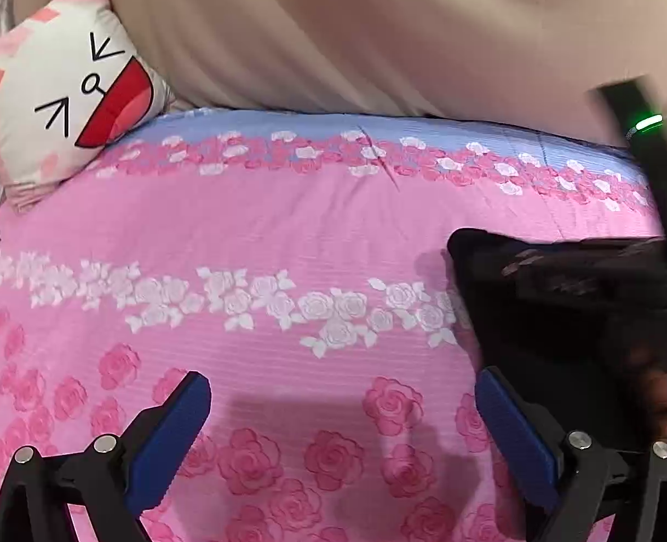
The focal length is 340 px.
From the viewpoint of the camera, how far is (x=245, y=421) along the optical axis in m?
0.18

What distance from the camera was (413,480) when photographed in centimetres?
15.7

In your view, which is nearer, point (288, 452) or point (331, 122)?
point (288, 452)

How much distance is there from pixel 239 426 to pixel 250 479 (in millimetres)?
34

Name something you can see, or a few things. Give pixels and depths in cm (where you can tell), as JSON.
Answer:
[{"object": "folded black pants", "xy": [534, 324]}, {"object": "pink rose bedspread", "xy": [288, 225], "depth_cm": 31.5}, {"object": "white cat-face pillow", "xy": [69, 99]}]

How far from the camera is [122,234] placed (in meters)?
0.31

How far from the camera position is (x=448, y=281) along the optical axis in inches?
10.44

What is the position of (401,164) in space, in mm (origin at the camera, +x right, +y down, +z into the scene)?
(86, -136, 410)

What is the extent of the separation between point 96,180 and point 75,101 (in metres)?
0.15

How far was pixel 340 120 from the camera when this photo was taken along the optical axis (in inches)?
20.15

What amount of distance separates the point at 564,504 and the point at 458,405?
15.4cm

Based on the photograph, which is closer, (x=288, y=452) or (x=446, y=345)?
(x=288, y=452)

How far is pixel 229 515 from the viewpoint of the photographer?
140 mm

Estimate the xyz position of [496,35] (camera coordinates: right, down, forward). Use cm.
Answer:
(21.3, -31.1, 32.6)

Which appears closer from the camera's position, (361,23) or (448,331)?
(448,331)

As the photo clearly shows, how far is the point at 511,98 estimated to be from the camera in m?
0.41

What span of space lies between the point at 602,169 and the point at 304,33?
0.55 metres

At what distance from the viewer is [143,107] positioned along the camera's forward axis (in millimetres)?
490
